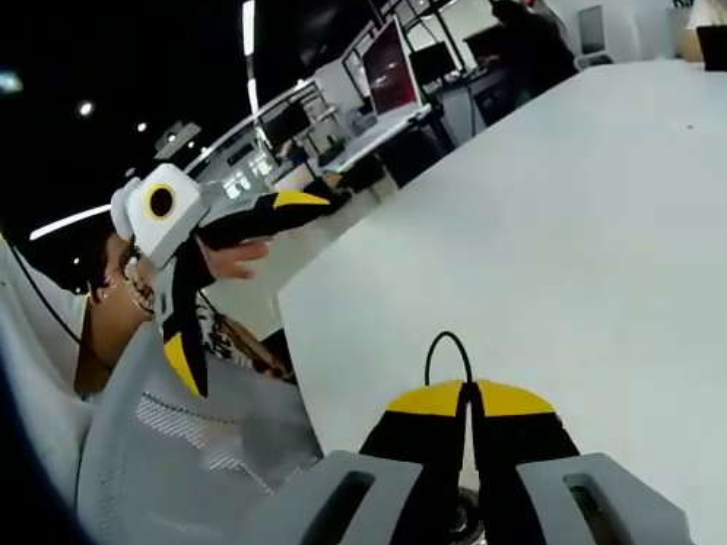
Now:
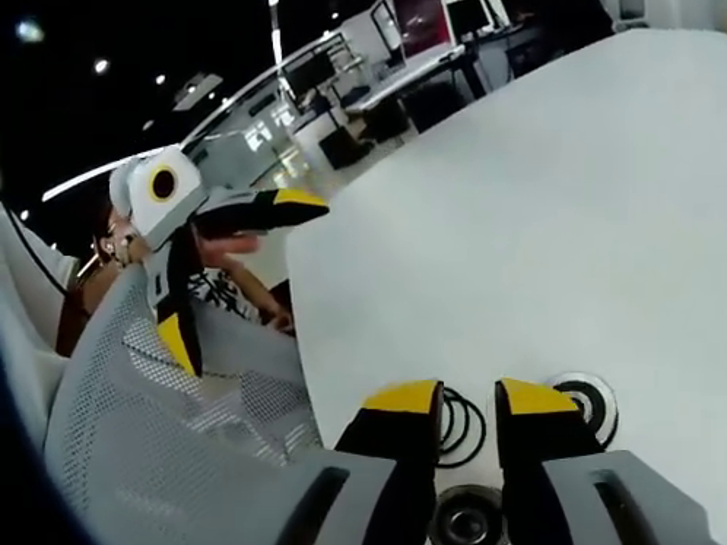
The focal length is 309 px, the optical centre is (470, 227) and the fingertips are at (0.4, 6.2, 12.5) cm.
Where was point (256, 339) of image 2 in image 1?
[254, 384]
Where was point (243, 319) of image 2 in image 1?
[238, 367]
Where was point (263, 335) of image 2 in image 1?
[261, 381]
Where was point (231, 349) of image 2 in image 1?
[231, 392]
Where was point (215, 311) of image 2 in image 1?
[212, 359]
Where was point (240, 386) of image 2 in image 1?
[240, 433]
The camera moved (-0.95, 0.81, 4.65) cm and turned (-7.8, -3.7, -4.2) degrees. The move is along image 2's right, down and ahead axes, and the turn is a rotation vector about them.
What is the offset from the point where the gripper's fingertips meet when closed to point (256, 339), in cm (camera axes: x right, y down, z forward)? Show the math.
Same point in image 1: (254, 384)
Lens distortion: too large to triangulate
Depth ≈ 22.5 cm
Right of the camera ≈ -20.0 cm
Down from the camera ≈ 10.5 cm
From the fingertips = (right, down, depth) - fingertips = (-20.0, 10.5, 22.5) - (0.4, 6.2, 12.5) = (-20.4, 4.3, 10.0) cm
Is that point where the fingertips would close? no
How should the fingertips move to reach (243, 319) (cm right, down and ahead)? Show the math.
Same point in image 1: (238, 367)
Lens distortion: too large to triangulate
Depth ≈ 23.1 cm
Right of the camera ≈ -22.0 cm
Down from the camera ≈ 8.9 cm
From the fingertips = (right, down, depth) - fingertips = (-22.0, 8.9, 23.1) - (0.4, 6.2, 12.5) = (-22.4, 2.7, 10.6) cm
Is that point where the fingertips would close? no
